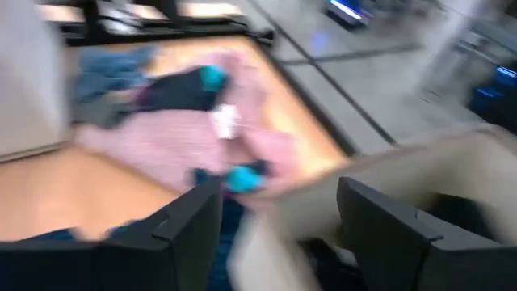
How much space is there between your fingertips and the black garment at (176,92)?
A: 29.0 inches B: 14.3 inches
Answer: B
